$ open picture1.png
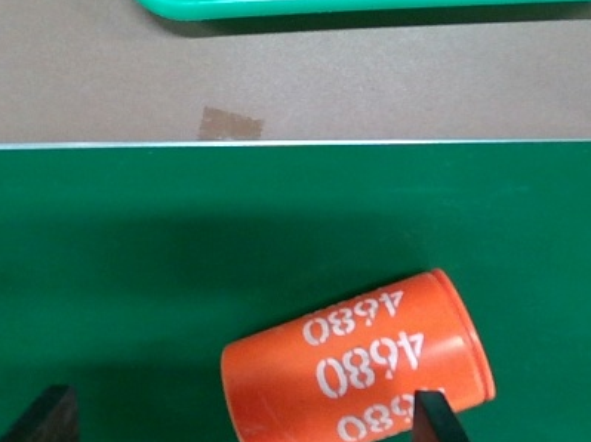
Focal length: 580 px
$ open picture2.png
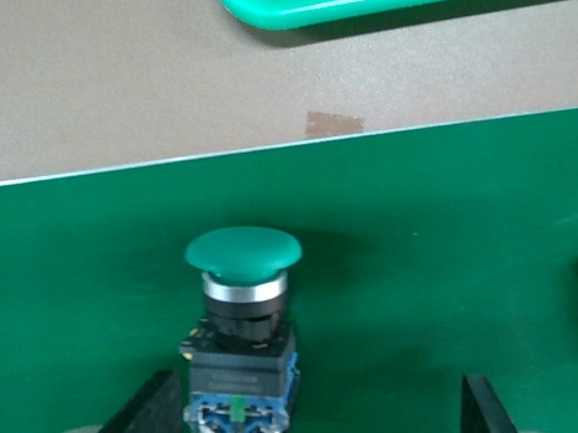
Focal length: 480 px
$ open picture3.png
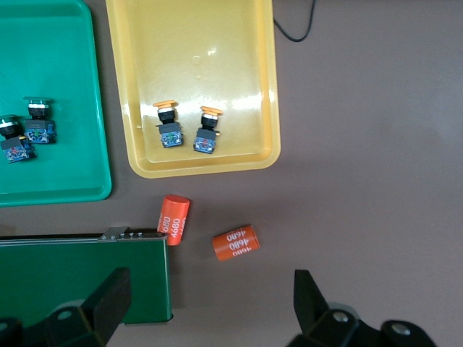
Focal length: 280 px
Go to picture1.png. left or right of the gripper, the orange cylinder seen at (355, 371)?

Hmm, right.

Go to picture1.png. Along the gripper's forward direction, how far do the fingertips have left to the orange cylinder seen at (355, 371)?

Estimated 16 mm.

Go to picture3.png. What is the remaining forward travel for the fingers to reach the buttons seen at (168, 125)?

Roughly 328 mm ahead of the tips.

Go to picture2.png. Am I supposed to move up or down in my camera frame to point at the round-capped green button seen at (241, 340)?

Needs to go up.

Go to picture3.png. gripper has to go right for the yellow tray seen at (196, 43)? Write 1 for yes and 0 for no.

0

